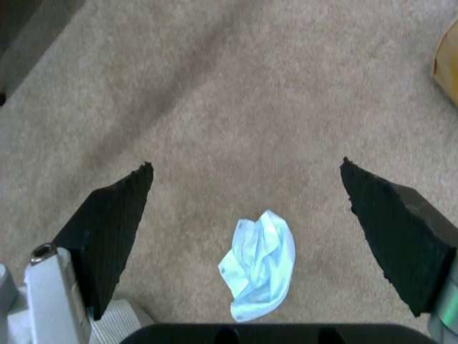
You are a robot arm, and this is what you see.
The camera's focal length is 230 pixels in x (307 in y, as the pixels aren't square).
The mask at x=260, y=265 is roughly 11.3cm across.
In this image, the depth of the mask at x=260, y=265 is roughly 31.3cm.
